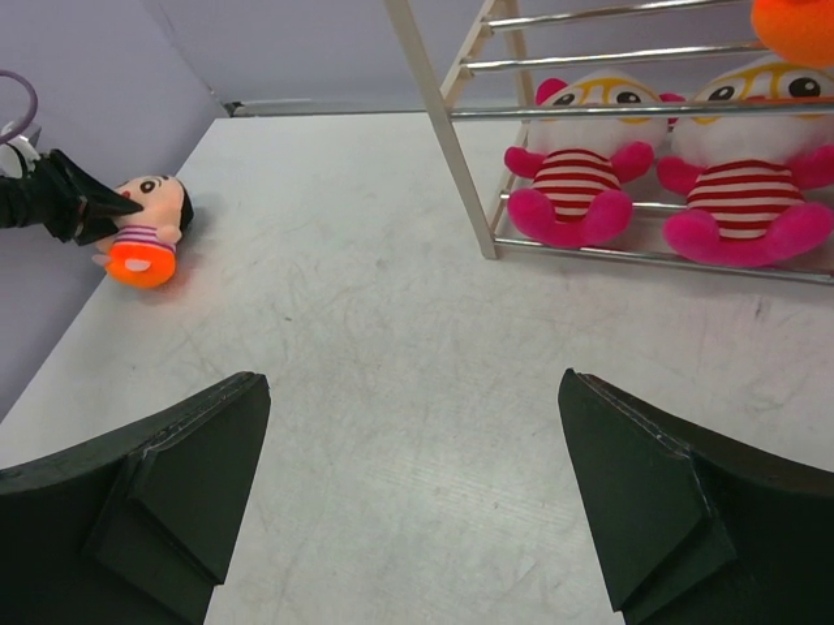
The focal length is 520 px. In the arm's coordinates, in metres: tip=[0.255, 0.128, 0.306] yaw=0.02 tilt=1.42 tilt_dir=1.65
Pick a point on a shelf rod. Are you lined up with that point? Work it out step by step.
Shelf rod: pixel (687, 52)
Going straight down, the gripper lands at: (558, 528)
Error right in the picture: about 0.152 m
Error up in the picture: about 0.271 m
Picture right, in the arm's axes = (cos(yaw), sin(yaw)) = (cos(0.02), sin(0.02)) = (1.000, 0.020)
Picture up, in the arm's axes = (-sin(yaw), cos(yaw)) = (-0.020, 1.000)
Move = error right * picture right + error up * picture up = 0.152 * (1.000, 0.020) + 0.271 * (-0.020, 1.000) = (0.147, 0.274) m
Goal = tip + move = (0.255, 0.128) + (0.147, 0.274) = (0.402, 0.402) m
Distance to move = sqrt(0.147^2 + 0.274^2) = 0.311 m
Lined up (within 0.02 m)? 0.311 >= 0.02, so no
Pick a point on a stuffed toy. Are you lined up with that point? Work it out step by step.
Stuffed toy: pixel (743, 169)
Going straight down, the gripper lands at: (558, 528)
Error right in the picture: about 0.191 m
Error up in the picture: about 0.241 m
Picture right, in the arm's axes = (cos(yaw), sin(yaw)) = (cos(0.02), sin(0.02)) = (1.000, 0.020)
Picture up, in the arm's axes = (-sin(yaw), cos(yaw)) = (-0.020, 1.000)
Move = error right * picture right + error up * picture up = 0.191 * (1.000, 0.020) + 0.241 * (-0.020, 1.000) = (0.186, 0.245) m
Goal = tip + move = (0.255, 0.128) + (0.186, 0.245) = (0.441, 0.373) m
Distance to move = sqrt(0.186^2 + 0.245^2) = 0.308 m
Lined up (within 0.02 m)? 0.308 >= 0.02, so no
